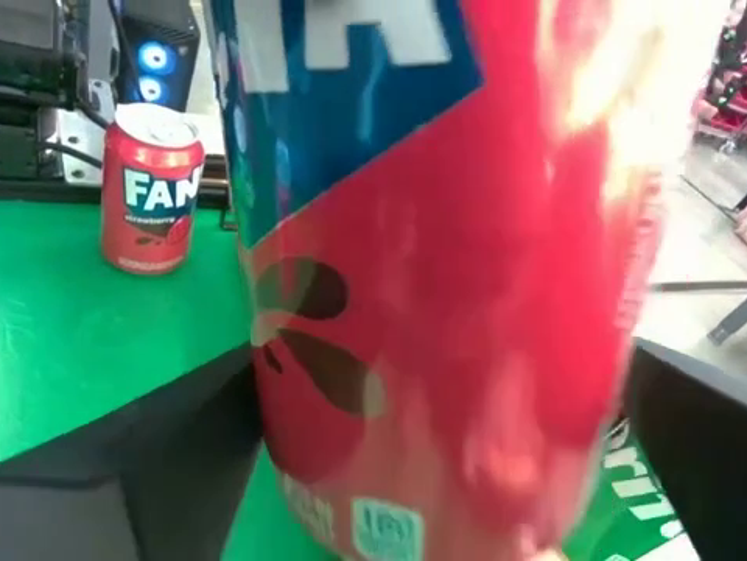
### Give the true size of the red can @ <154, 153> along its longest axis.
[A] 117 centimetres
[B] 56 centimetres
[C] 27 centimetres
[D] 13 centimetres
[D] 13 centimetres

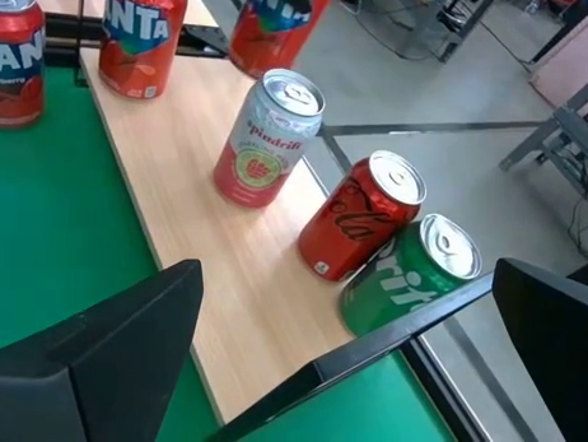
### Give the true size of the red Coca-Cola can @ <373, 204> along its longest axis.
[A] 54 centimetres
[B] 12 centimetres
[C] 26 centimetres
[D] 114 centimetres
[B] 12 centimetres

